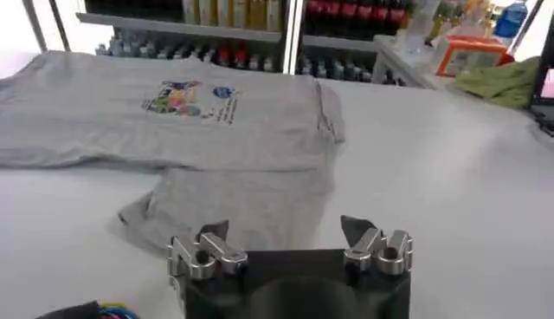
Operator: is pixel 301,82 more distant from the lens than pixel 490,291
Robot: Yes.
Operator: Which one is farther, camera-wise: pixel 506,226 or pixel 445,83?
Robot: pixel 445,83
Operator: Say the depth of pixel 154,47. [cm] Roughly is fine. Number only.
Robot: 140
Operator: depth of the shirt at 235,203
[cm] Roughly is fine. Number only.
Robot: 30
